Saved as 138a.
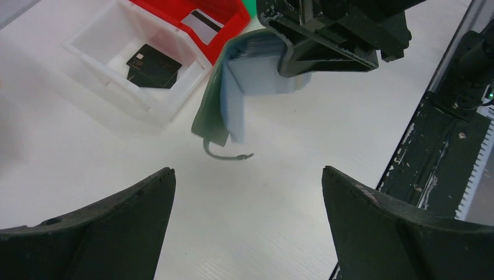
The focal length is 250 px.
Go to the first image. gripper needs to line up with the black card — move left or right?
left

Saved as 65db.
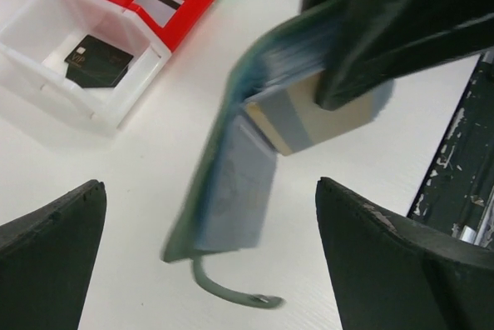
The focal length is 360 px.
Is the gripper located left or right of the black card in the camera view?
right

